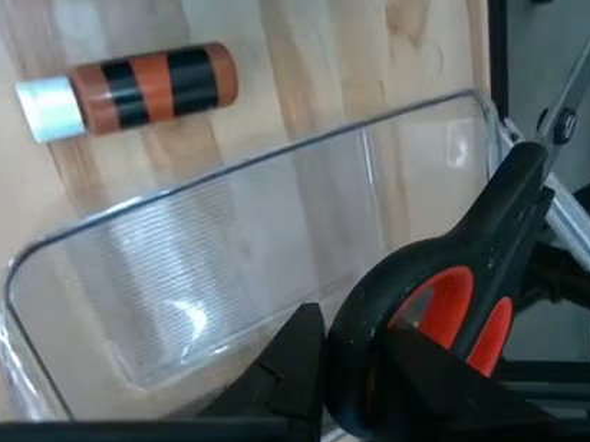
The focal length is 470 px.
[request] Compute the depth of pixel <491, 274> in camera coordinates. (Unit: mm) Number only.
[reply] 113
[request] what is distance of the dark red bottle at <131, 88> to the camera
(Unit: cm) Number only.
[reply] 21.5
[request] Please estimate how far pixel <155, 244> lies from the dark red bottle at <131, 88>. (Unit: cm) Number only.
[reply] 9.2
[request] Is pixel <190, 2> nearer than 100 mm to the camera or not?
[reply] No.
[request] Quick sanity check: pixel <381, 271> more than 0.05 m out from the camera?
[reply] Yes.
